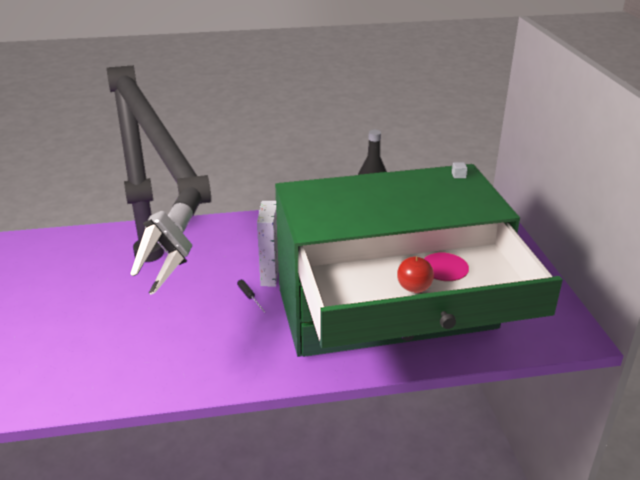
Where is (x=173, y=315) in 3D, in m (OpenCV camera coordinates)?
(-0.332, 0.171, 1.575)

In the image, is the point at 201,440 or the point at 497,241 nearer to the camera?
the point at 497,241

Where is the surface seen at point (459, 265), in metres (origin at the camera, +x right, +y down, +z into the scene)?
(0.279, 0.051, 1.392)

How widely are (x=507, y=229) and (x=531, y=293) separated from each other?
20.6 centimetres

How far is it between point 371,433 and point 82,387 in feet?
3.442

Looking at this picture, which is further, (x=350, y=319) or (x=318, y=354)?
(x=318, y=354)

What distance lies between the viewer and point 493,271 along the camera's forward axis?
1381 mm

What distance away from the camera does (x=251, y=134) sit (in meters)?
4.029

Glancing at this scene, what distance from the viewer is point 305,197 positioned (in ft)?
4.758

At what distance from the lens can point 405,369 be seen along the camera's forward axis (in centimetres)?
142.8

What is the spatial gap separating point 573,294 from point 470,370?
1.262 ft

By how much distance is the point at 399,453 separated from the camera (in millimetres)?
2099

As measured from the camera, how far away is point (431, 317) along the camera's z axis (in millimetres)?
1208

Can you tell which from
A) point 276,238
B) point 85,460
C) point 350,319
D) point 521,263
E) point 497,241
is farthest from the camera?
point 85,460

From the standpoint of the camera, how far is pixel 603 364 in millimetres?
1465

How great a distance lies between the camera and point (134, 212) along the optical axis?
1.691m

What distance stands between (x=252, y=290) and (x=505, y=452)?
39.74 inches

